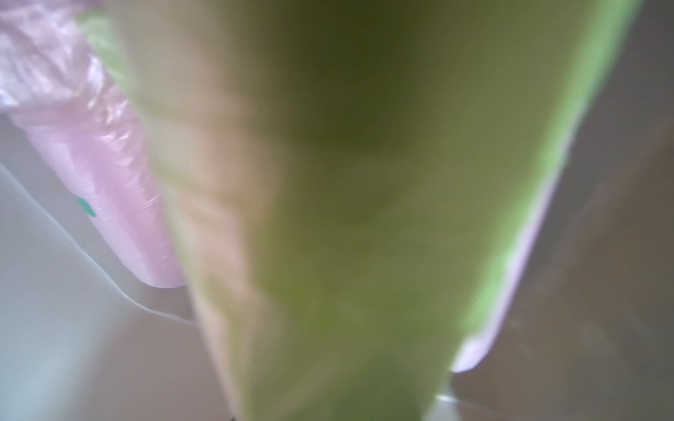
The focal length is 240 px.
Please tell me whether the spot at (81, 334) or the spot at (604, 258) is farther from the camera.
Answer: the spot at (81, 334)
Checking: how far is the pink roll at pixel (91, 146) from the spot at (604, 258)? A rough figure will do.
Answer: 7 inches
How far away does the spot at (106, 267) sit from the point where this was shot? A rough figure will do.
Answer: 6 inches
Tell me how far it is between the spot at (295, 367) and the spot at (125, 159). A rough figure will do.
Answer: 3 inches
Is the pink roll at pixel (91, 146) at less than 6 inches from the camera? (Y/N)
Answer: Y
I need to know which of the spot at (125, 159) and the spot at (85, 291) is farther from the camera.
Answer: the spot at (85, 291)
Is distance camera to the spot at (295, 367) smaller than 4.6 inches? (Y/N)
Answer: Y
